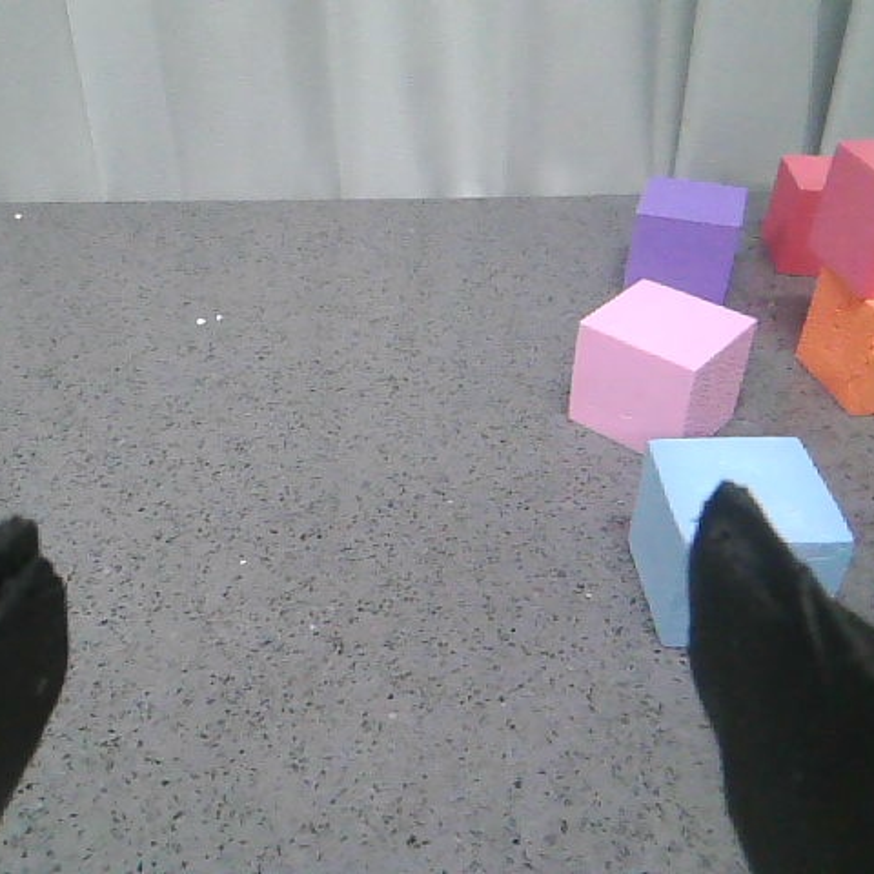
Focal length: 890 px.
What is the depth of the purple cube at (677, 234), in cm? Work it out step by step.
Actual span ≈ 6.0 cm
Endpoints: (634, 226), (737, 247)
Apparent span = √((737 - 634)² + (247 - 226)²) = 105 px
Depth = focal length × actual span / apparent span = 890 × 6.0 / 105 = 50.9 cm
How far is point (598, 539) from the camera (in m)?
0.398
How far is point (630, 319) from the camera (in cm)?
43.5
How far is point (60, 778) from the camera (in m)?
0.309
